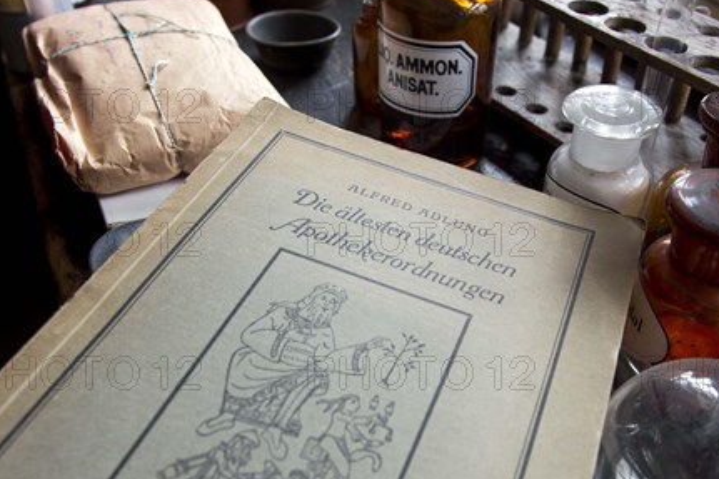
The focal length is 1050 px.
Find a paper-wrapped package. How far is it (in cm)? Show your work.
Pixel: (140, 87)
Edge pixels: (40, 97), (264, 77)
Size in the image = √((264 - 40)² + (97 - 77)²) = 225 px
True size ≈ 14.5 cm
Depth = focal length · true size / size in the image = 1050 · 14.5 / 225 = 67.7 cm
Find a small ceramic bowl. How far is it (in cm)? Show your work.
Pixel: (294, 39)
Edge pixels: (249, 37), (334, 39)
Size in the image = √((334 - 249)² + (39 - 37)²) = 85 px
True size ≈ 6.5 cm
Depth = focal length · true size / size in the image = 1050 · 6.5 / 85 = 80.3 cm
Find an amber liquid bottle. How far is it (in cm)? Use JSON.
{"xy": [708, 269], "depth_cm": 50.5}
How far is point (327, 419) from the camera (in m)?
0.469
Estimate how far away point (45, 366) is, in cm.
47.2
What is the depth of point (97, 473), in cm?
44.5
